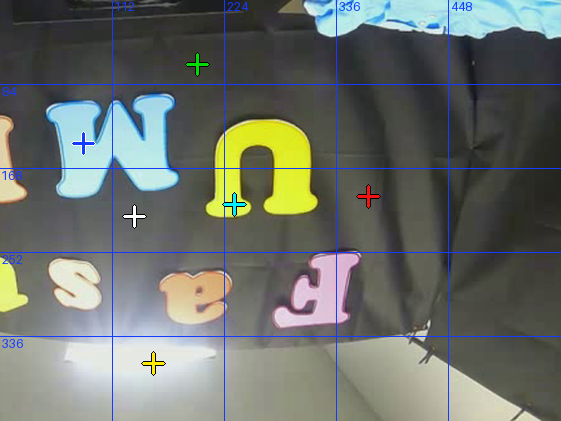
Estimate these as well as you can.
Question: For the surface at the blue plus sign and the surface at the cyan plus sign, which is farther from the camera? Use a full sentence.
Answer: For the surface at the blue plus sign versus the surface at the cyan plus sign, the deeper object is the surface at the cyan plus sign.

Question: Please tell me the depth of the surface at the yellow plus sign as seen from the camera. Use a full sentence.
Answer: The surface at the yellow plus sign sits 283.9 cm from the camera.

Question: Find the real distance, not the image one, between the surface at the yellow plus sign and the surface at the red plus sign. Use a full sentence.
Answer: Taking depth into account, the surface at the yellow plus sign and the surface at the red plus sign are 237.2 cm apart.

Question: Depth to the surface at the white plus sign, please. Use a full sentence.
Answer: The camera sees the surface at the white plus sign at a depth of 115.9 cm.

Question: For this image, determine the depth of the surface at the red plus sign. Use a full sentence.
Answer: Along the camera's viewing axis, the surface at the red plus sign is 126.7 cm out.

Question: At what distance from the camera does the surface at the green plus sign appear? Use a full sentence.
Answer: The camera sees the surface at the green plus sign at a depth of 102.0 cm.

